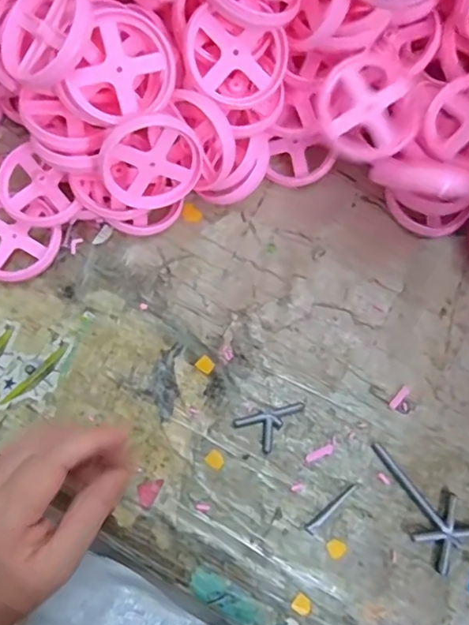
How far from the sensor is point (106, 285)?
36.6 centimetres

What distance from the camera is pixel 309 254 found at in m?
0.375

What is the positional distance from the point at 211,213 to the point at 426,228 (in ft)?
0.523

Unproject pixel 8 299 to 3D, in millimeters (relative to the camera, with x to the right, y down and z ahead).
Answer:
(-161, -10, 364)

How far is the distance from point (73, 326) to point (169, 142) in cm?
14.4

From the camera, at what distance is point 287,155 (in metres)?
0.388

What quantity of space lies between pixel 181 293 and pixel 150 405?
81 mm

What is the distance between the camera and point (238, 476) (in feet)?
1.115

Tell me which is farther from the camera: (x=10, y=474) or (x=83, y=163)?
(x=83, y=163)

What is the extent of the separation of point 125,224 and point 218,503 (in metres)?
0.198

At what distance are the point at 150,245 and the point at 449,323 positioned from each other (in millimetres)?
223

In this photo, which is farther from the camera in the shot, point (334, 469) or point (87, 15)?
point (334, 469)

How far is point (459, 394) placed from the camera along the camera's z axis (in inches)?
14.13

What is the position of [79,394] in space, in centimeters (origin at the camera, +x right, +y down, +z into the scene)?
(-10.5, 5.5, 34.9)

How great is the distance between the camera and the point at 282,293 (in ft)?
1.207

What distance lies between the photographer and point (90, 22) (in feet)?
0.931

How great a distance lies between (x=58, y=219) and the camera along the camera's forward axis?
354 mm

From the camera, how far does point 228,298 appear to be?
367 millimetres

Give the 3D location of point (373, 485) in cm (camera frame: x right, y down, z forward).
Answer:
(9.1, 11.3, 34.3)

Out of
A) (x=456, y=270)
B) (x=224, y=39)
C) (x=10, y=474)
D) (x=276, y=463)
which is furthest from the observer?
(x=456, y=270)

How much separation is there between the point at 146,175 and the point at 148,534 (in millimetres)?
230

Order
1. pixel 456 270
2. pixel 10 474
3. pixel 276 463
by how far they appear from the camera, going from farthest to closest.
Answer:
pixel 456 270
pixel 276 463
pixel 10 474

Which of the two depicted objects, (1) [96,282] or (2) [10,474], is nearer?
(2) [10,474]
